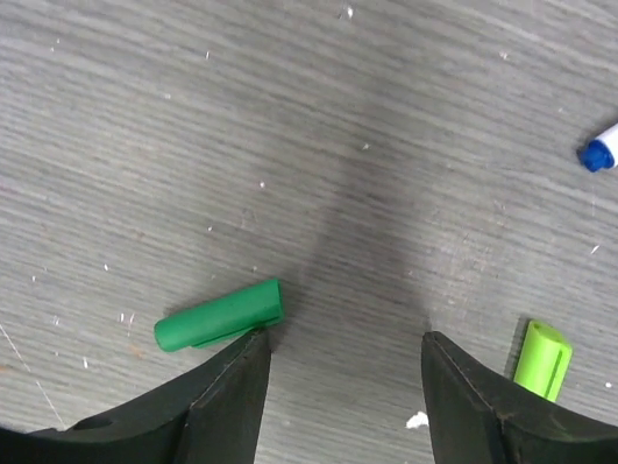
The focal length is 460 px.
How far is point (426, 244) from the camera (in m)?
0.144
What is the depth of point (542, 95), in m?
0.132
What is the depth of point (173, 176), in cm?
13.6
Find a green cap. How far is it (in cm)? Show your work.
Pixel: (221, 320)
Edges: (157, 343), (281, 299)
Size in the image = √((281 − 157)² + (343 − 299)²) = 132 px
Actual size ≈ 4.2 cm
Distance from the camera = focal length × actual size / size in the image = 460 × 4.2 / 132 = 14.6 cm
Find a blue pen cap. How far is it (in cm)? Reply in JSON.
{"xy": [596, 156], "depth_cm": 13.1}
